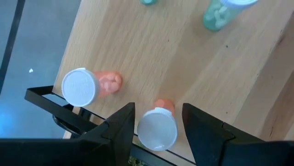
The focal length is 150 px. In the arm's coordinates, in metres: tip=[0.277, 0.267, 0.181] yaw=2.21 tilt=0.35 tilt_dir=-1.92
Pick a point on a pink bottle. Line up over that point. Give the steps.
Pink bottle: at (156, 126)
Spot straight below the gripper: (161, 110)
Error right in the image ≈ -0.001 m
Error up in the image ≈ -0.007 m
Image right, in the arm's axes = (cos(yaw), sin(yaw)) = (cos(2.21), sin(2.21)) = (-0.597, 0.803)
Image up, in the arm's axes = (-sin(yaw), cos(yaw)) = (-0.803, -0.597)
Move = error right × image right + error up × image up = -0.001 × (-0.597, 0.803) + (-0.007) × (-0.803, -0.597) = (0.006, 0.003) m
Target = tip + move = (0.277, 0.267) + (0.006, 0.003) = (0.283, 0.270) m
Distance to move = √(0.006² + 0.003²) = 0.007 m
Lined up to begin with (within 0.02 m)? 0.007 < 0.02, so yes
